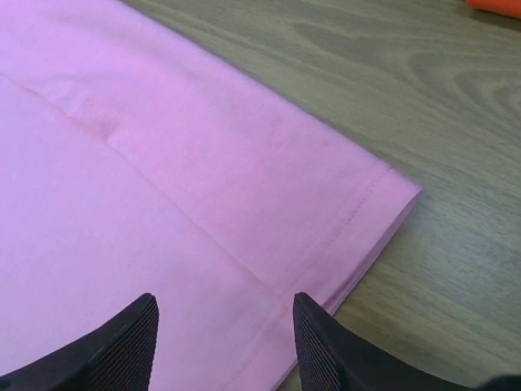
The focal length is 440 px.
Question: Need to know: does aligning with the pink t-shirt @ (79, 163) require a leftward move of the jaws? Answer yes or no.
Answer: yes

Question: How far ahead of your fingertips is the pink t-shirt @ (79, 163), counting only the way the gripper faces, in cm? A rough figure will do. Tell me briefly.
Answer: The axial distance from the jaws to the pink t-shirt @ (79, 163) is 12 cm.

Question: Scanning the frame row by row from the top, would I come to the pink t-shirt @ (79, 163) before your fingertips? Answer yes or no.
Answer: Yes.

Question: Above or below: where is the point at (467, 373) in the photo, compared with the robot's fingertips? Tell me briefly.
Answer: The point at (467, 373) appears below the robot's fingertips in the photo.

